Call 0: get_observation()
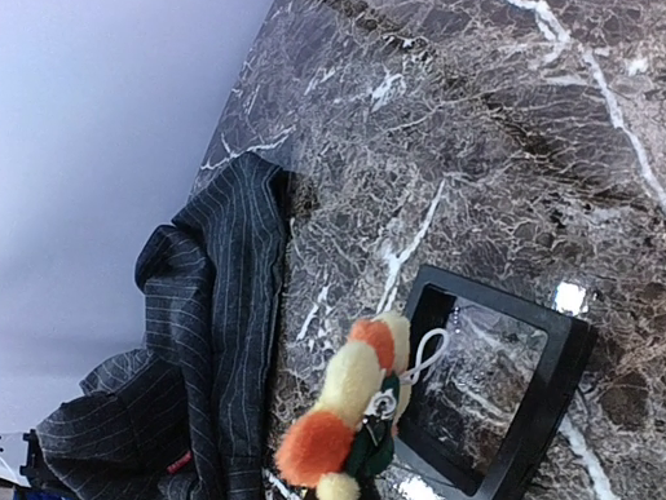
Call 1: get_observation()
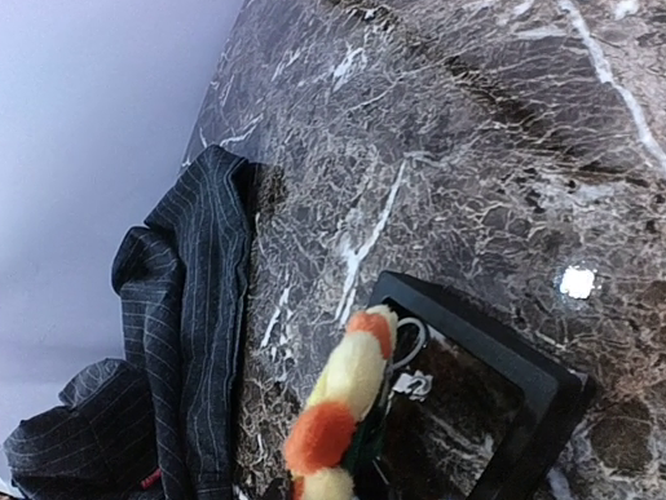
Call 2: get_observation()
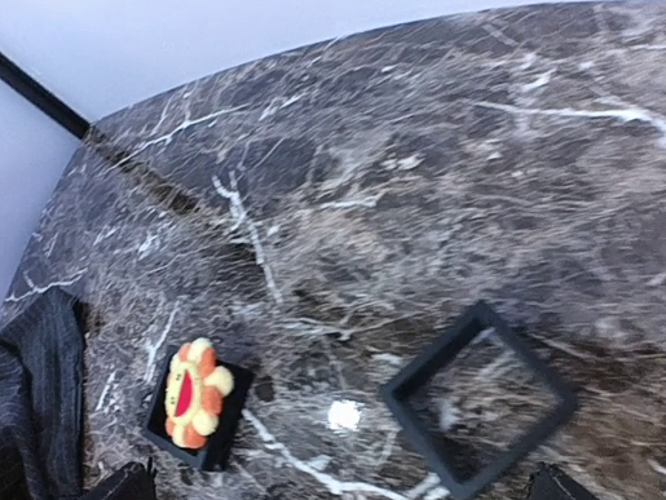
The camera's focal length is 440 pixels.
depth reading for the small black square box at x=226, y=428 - 25.2 centimetres
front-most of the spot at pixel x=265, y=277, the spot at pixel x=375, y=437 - the spot at pixel x=375, y=437
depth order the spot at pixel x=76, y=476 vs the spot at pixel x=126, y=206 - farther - the spot at pixel x=126, y=206
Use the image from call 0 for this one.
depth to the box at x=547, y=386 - 11.1 centimetres
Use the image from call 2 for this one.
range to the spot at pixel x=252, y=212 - 34.3 centimetres
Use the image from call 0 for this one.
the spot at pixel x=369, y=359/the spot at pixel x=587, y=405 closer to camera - the spot at pixel x=369, y=359
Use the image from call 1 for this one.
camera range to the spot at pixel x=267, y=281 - 25.1 centimetres
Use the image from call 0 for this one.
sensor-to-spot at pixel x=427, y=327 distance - 16.7 centimetres
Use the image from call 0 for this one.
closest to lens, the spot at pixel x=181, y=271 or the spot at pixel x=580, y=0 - the spot at pixel x=580, y=0
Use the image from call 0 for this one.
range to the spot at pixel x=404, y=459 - 14.6 centimetres
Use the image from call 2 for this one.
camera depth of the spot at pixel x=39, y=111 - 66.3 centimetres
